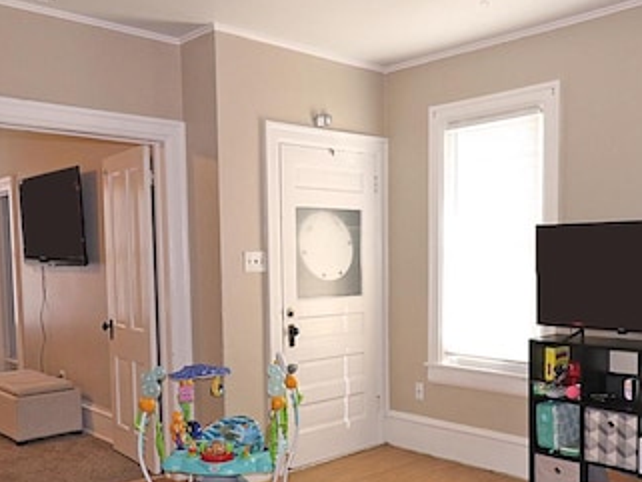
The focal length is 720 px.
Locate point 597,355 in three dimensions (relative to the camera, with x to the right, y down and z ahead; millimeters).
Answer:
(1477, 609, 3757)

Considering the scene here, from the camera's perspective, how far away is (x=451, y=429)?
4761mm

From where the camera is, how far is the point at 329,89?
492 centimetres

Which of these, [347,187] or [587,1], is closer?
[587,1]

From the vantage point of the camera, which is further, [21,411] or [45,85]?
[21,411]

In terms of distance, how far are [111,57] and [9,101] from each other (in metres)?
0.66

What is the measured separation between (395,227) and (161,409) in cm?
202

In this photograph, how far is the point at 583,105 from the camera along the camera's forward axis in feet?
13.5

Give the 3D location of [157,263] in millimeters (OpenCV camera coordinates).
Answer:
(-1027, 147, 4647)

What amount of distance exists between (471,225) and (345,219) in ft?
2.82

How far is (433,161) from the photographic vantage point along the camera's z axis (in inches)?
193

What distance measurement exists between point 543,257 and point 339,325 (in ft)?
5.07

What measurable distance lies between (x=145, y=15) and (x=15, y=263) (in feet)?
12.3

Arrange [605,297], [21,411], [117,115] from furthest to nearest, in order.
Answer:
[21,411] > [117,115] > [605,297]

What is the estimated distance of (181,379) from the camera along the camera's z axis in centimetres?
377

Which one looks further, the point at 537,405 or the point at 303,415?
the point at 303,415

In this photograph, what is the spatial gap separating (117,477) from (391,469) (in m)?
1.77

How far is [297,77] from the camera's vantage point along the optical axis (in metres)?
4.74

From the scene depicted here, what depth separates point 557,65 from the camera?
13.9 feet

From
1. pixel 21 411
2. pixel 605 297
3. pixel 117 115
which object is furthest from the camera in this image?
pixel 21 411

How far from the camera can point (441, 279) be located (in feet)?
15.9

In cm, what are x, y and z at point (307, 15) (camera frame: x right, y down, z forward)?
(-7, -123, 412)

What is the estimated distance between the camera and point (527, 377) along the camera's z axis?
433cm
